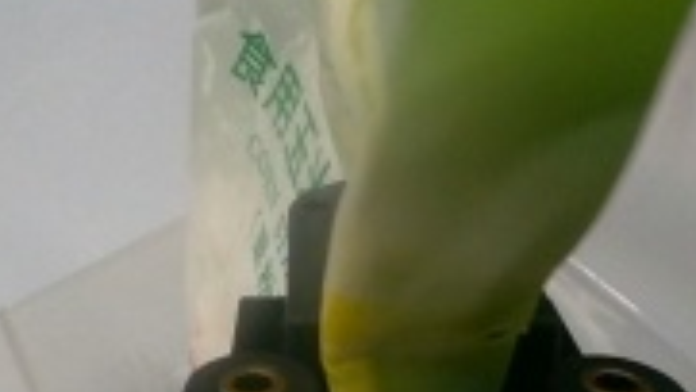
(1) Give me the depth of the point at x=551, y=340.
(a) 8.5 centimeters
(b) 18.4 centimeters
Solution: a
(2) what is distance between the point at x=690, y=124 and the point at x=32, y=109
(a) 15.9 centimeters
(b) 9.5 centimeters
(c) 26.4 centimeters
(d) 5.7 centimeters
Solution: c
(3) What depth would a depth sensor at the camera report for the point at x=32, y=109?
(a) 35.5 centimeters
(b) 75.1 centimeters
Solution: a
(4) The point at x=690, y=124 closer than 9 centimeters to the lens?
(a) Yes
(b) No
Solution: b
(5) How much extra distance from the camera does the point at x=86, y=147 have compared with the point at x=82, y=343?
(a) 25.1 centimeters
(b) 51.0 centimeters
(c) 12.3 centimeters
Solution: c
(6) Is it the point at x=163, y=374 or the point at x=90, y=86 that's closer to the camera?
(a) the point at x=90, y=86
(b) the point at x=163, y=374
Solution: b
(7) Give the 3D distance separating the point at x=86, y=147 and the point at x=82, y=343.
(a) 14.1 centimeters
(b) 7.0 centimeters
(c) 10.0 centimeters
(d) 20.0 centimeters
Solution: a
